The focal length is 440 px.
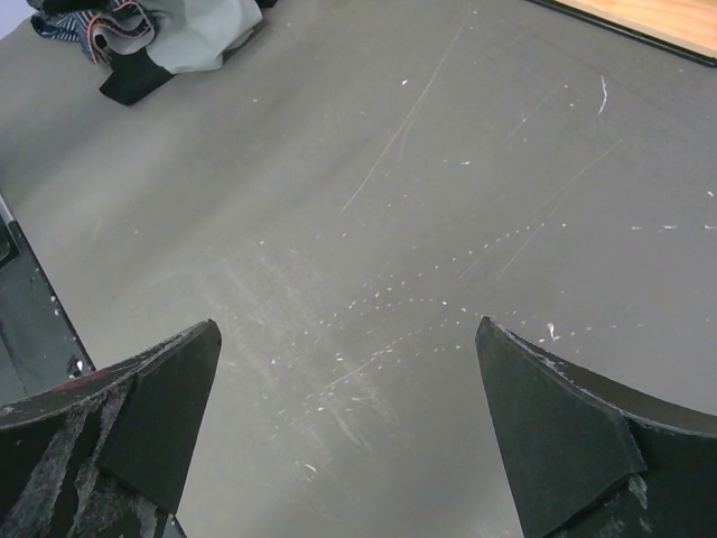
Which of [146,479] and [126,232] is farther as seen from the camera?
[126,232]

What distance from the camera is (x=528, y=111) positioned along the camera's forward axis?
1.290 ft

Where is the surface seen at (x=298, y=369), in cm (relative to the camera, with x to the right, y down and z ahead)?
(-4.9, 7.9, 35.9)

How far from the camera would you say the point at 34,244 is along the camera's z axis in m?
0.469

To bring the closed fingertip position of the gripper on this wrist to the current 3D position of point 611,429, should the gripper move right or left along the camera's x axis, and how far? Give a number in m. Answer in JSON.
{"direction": "right", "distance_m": 0.047}

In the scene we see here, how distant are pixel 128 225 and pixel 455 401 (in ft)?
1.190

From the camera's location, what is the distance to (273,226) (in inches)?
16.15

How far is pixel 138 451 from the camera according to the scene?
0.095 m

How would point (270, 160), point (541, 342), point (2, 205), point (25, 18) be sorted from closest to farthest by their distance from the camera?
point (541, 342), point (270, 160), point (2, 205), point (25, 18)

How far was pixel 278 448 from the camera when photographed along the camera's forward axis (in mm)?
340

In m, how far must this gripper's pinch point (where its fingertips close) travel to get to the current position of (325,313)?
0.223

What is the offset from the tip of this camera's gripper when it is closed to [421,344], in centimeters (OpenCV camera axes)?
(5.3, 3.6, 19.5)

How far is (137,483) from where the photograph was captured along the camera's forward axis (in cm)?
9.4

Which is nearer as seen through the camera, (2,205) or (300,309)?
(300,309)

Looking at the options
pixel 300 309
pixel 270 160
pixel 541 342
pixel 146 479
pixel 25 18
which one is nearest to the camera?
pixel 146 479

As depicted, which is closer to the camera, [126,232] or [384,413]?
[384,413]

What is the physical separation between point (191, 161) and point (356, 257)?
21.7 centimetres

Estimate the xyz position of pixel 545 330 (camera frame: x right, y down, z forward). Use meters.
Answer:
(0.140, 0.043, 0.328)

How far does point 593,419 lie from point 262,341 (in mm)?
321

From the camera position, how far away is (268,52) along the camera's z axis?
0.490m

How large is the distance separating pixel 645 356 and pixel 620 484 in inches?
11.24

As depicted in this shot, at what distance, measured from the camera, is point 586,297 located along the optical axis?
1.079 feet

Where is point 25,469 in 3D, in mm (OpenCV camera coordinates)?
(-48, 28, 62)

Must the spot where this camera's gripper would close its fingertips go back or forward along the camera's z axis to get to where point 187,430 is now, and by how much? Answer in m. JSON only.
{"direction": "back", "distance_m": 0.026}

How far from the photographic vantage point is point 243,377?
0.367 m

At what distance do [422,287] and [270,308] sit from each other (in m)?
0.133

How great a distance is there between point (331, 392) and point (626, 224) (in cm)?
26.7
